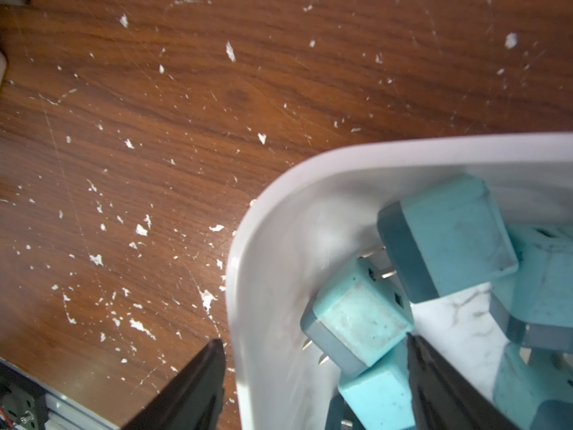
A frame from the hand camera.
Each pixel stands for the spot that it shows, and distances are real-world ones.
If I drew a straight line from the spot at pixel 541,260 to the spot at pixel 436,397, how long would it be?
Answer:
7.1 cm
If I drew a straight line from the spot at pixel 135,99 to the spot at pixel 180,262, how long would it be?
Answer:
10.5 cm
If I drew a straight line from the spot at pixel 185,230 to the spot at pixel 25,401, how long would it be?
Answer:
33.3 cm
